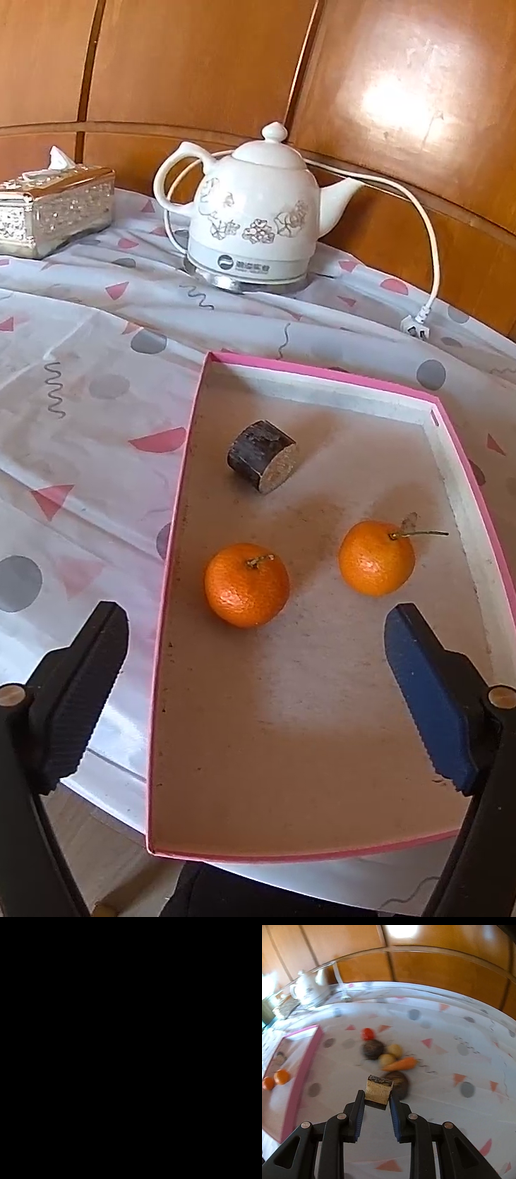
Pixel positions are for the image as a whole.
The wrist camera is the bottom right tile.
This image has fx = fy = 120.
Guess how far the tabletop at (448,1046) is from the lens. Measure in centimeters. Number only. 22.5
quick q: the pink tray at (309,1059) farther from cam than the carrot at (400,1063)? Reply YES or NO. YES
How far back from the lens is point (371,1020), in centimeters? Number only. 29.7
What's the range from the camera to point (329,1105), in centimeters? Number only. 17.5
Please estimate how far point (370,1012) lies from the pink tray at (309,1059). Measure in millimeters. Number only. 196
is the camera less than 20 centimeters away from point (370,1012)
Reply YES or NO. NO
